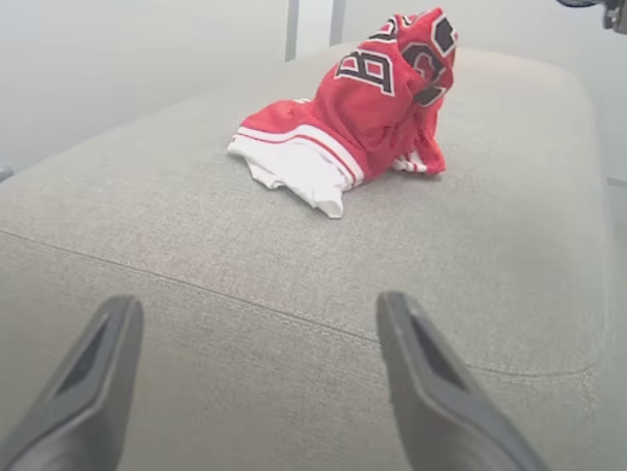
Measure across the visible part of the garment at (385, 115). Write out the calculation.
Physical span ≈ 16.4 cm
Edge pixels: (284, 186), (452, 69)
Span in pixels = √((452 − 284)² + (186 − 69)²) = 205 px
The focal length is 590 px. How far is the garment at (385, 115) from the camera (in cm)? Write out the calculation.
Distance = focal length × physical span / span in pixels = 590 × 16.4 / 205 = 47.2 cm
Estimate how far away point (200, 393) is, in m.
0.374
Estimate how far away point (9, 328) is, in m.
0.440
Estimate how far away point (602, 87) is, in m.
1.175
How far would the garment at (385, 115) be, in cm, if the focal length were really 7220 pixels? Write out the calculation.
Distance = focal length × physical span / span in pixels = 7220 × 16.4 / 205 = 577.6 cm
